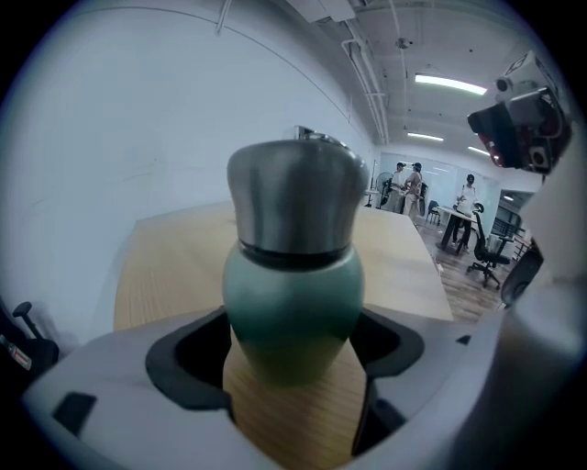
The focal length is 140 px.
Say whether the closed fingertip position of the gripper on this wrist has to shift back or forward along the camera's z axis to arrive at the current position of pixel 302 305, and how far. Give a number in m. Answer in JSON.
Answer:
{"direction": "back", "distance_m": 0.043}

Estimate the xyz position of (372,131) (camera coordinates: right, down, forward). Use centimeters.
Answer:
(328.2, -422.8, 447.0)

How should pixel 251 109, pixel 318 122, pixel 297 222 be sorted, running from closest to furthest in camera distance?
pixel 297 222
pixel 251 109
pixel 318 122

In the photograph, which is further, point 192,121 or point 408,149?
point 408,149

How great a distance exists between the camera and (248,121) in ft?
2.939

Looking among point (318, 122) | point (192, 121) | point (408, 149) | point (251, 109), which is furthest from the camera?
point (408, 149)

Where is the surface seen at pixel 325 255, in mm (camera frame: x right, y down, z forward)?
(18, 12, 75)

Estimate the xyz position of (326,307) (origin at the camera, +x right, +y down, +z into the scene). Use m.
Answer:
(0.018, 0.040, 0.068)

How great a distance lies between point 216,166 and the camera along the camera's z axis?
0.831 m

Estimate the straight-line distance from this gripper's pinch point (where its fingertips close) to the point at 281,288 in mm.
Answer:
51

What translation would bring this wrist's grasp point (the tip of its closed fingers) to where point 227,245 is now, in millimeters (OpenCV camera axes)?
(-169, -25, 213)

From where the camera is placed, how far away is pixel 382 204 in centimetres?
431.3

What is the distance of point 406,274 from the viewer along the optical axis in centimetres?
23.4

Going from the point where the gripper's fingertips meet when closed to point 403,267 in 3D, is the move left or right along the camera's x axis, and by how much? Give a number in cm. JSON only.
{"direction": "right", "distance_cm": 23.4}

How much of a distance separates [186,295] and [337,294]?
0.221m

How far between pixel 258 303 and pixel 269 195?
57mm

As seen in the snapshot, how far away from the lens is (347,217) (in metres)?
0.075

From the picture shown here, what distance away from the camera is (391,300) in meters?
0.176

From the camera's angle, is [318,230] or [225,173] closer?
[318,230]

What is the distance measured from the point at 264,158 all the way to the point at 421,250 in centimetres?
48.8

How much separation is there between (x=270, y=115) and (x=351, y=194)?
1449 mm

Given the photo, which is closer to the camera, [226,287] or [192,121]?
[226,287]

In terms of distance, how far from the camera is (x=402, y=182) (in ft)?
11.830

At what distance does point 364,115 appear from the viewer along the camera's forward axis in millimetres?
3302

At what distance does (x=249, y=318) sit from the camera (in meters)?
0.071

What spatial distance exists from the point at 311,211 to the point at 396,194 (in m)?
4.939

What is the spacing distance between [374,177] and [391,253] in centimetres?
604.4
